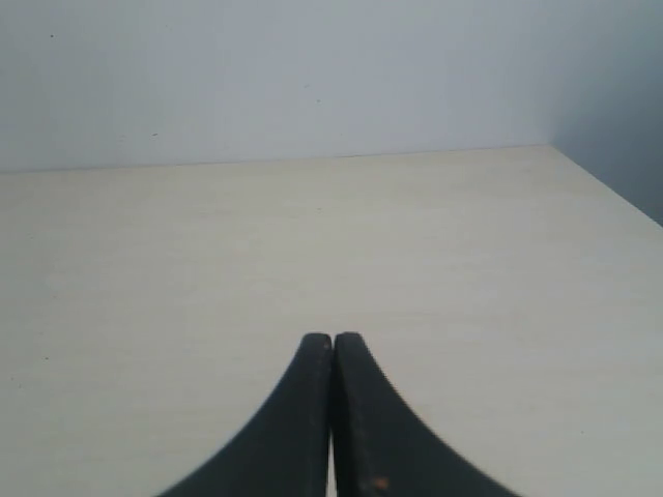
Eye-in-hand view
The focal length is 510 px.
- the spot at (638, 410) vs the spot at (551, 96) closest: The spot at (638, 410)
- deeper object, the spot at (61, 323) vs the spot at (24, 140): The spot at (24, 140)
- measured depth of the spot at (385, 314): 41 centimeters
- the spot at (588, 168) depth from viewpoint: 74 centimeters
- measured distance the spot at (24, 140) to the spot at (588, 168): 75 centimeters
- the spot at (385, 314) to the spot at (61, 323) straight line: 26 centimeters
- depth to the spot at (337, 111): 64 centimeters
